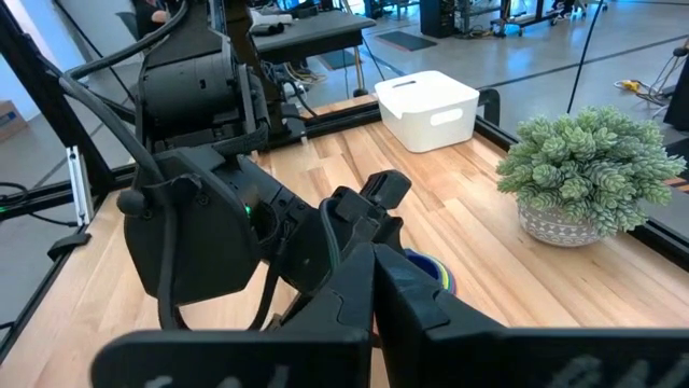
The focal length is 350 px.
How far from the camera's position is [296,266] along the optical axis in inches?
9.41

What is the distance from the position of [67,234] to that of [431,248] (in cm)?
62.7

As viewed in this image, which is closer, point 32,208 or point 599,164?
point 599,164

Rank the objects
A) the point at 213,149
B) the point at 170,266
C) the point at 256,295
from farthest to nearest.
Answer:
the point at 256,295, the point at 213,149, the point at 170,266

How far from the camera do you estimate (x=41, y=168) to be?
3063 mm

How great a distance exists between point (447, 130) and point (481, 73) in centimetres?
332.2

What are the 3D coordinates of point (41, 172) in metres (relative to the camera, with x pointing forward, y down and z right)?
(2.992, -0.203, -2.604)

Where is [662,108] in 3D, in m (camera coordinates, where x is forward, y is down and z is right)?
(2.345, -0.599, 2.190)

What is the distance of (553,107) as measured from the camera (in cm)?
265.4

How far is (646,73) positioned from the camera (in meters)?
2.842

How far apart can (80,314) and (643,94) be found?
3.486 metres

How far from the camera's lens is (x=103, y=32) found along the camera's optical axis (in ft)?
14.655

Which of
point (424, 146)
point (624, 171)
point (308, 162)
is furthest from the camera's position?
point (308, 162)

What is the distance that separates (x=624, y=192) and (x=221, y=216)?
35.8 centimetres

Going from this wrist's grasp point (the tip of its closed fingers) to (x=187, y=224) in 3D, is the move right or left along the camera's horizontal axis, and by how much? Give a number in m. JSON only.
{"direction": "left", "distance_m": 0.084}

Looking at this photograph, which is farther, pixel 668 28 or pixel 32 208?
pixel 668 28

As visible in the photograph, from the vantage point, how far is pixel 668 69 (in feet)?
9.297

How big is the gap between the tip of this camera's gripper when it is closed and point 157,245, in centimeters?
11.5

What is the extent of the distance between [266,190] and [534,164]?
278 millimetres

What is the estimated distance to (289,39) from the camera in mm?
1018

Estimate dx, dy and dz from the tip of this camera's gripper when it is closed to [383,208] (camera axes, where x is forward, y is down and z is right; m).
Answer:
(0.157, -0.009, 0.022)

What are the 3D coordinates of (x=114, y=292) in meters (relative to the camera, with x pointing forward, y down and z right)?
(0.460, 0.128, -0.302)

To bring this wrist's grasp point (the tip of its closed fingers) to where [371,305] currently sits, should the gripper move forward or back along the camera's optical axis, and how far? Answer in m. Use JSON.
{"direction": "back", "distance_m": 0.042}

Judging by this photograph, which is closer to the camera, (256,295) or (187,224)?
(187,224)

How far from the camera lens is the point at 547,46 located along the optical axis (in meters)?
3.826

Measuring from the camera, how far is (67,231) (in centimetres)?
63.3

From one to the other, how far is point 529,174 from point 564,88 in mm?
3168
